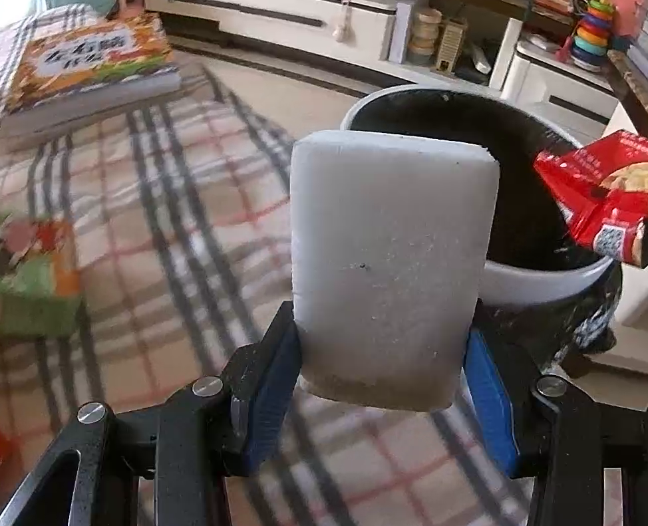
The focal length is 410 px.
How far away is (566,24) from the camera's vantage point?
3.069 ft

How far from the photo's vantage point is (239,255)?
202 mm

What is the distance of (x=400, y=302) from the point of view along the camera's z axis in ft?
0.33

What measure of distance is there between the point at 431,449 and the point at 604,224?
11.8cm

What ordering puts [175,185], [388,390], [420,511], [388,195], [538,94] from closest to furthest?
[388,195], [388,390], [420,511], [175,185], [538,94]

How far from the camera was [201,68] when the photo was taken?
1.139 feet

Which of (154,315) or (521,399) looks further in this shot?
(154,315)

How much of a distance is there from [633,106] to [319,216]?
857 mm

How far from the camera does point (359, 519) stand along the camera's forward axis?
0.439 ft

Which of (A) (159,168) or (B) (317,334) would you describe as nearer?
(B) (317,334)

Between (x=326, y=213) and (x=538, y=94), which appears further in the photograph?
(x=538, y=94)

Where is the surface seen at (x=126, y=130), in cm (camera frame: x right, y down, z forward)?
(-14.5, -8.9, 26.0)

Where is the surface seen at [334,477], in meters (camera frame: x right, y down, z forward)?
(0.002, 0.083, 0.144)

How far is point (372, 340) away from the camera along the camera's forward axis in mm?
106

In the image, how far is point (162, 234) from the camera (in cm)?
20.7

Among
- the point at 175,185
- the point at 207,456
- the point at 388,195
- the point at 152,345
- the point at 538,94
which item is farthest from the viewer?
the point at 538,94

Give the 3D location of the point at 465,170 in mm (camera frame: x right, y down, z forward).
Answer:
(31, -20, 84)

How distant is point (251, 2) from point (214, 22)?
0.734 ft

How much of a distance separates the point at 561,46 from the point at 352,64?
731 millimetres

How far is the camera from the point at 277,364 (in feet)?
0.31

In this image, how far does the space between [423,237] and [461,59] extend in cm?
146.4

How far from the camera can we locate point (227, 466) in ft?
0.23

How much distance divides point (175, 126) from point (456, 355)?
245 millimetres
